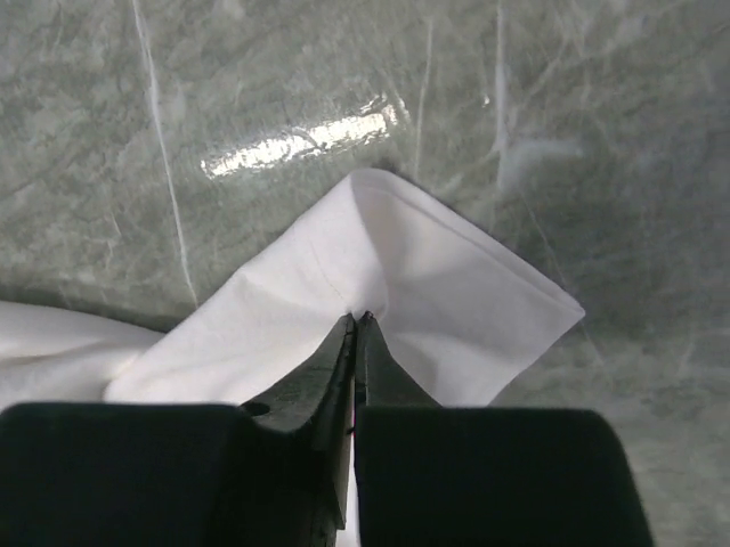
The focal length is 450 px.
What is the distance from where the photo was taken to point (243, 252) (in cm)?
16.9

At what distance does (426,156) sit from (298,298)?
6.6cm

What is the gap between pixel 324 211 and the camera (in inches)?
5.65

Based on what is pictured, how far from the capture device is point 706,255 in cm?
12.2

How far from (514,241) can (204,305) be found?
4.68 inches

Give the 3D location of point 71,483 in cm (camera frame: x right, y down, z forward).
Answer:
(-2.1, 1.4, 3.0)

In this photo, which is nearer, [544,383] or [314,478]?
[314,478]

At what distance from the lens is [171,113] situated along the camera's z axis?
155 mm

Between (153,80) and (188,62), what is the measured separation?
1.6cm

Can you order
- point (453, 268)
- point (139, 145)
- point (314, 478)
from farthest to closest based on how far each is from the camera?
1. point (139, 145)
2. point (453, 268)
3. point (314, 478)

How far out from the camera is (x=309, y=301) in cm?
15.8

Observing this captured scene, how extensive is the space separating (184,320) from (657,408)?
175 mm

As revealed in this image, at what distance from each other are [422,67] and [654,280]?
0.09 metres

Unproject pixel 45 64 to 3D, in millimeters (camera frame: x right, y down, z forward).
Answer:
(-121, -76, 163)

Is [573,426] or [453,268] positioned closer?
[573,426]

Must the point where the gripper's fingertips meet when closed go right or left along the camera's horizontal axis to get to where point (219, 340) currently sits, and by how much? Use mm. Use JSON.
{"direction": "left", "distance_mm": 56}

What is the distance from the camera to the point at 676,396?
0.460 feet

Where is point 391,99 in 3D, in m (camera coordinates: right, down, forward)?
(0.005, -0.051, 0.131)

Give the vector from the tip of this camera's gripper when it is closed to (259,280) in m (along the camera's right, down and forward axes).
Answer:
(-0.036, -0.015, 0.013)

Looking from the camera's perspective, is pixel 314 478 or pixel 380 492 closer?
pixel 380 492

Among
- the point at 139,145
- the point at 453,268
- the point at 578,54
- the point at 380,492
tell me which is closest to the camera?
the point at 380,492

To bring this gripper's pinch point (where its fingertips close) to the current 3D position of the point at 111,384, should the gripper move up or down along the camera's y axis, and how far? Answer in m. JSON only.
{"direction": "down", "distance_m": 0.032}

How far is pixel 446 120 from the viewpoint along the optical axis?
0.13m

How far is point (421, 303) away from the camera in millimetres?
150

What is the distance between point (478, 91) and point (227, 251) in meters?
0.11

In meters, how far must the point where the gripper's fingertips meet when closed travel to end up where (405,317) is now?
0.02

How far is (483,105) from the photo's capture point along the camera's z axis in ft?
0.41
